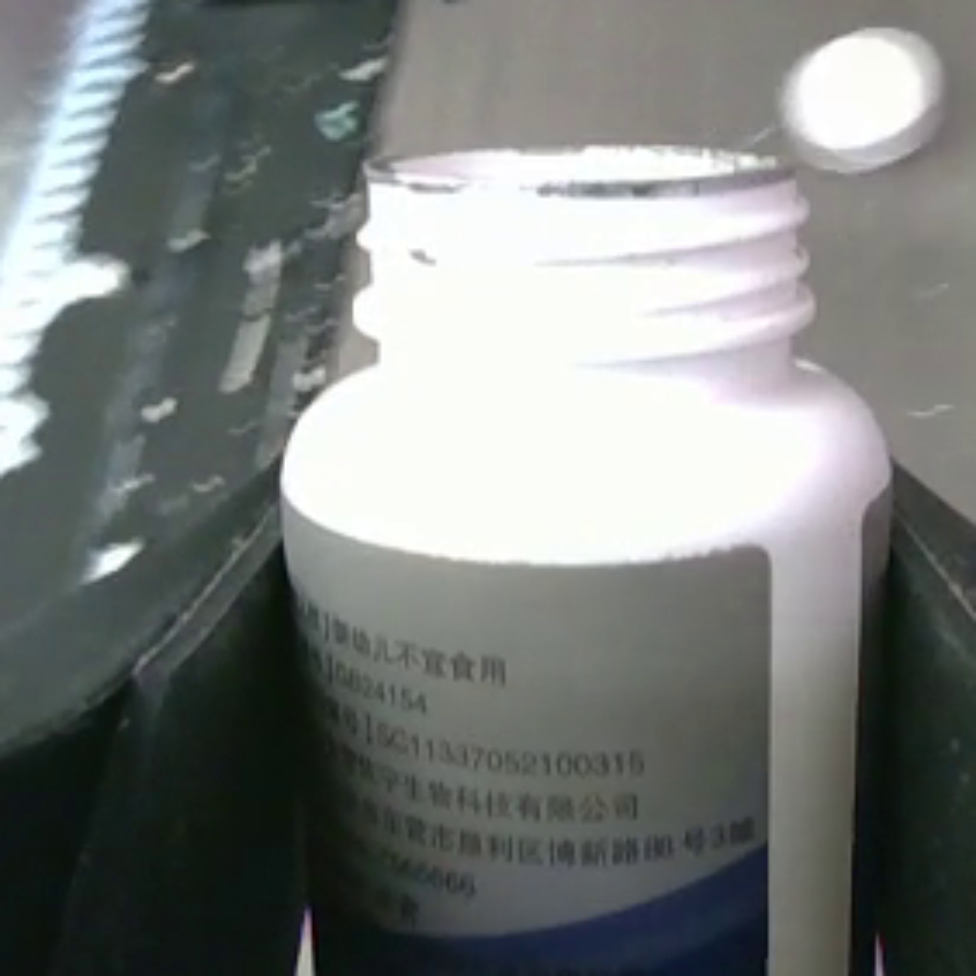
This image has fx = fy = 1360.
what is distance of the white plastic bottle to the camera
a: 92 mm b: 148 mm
a
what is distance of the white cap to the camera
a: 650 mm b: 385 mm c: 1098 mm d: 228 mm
b
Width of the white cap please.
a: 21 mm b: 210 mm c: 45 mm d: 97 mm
c
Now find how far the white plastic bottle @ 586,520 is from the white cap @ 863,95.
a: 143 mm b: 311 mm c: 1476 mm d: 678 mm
b
